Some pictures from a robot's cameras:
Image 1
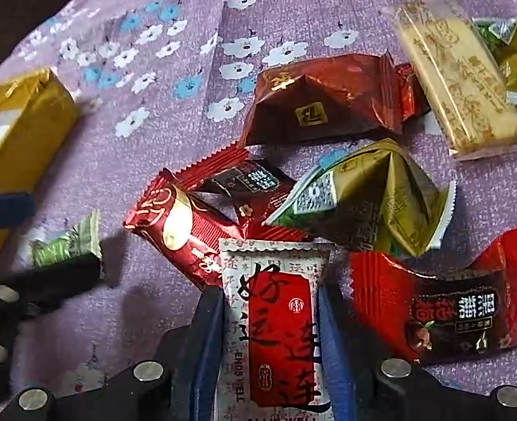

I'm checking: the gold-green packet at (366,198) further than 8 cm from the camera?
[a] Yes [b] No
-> [a]
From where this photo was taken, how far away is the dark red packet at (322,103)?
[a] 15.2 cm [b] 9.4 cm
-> [a]
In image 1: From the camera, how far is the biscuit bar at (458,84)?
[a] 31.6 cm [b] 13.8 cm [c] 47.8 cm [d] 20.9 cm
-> [b]
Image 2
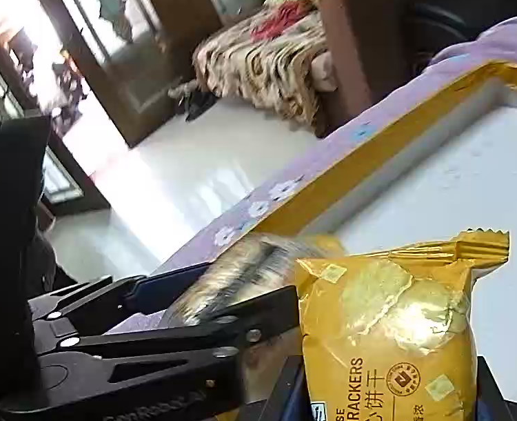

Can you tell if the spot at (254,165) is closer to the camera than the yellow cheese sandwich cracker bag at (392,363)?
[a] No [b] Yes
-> [a]
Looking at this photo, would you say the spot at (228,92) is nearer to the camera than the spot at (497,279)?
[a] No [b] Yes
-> [a]
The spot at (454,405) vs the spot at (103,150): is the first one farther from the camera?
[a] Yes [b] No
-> [b]
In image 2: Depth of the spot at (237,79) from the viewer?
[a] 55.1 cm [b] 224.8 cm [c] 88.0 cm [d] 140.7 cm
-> [b]
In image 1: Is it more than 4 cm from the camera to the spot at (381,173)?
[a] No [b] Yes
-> [b]
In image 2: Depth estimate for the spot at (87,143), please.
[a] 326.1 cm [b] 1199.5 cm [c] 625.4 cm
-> [a]
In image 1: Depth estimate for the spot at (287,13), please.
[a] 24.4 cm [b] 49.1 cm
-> [a]
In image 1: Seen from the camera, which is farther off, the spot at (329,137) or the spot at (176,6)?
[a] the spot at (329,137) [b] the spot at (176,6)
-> [b]
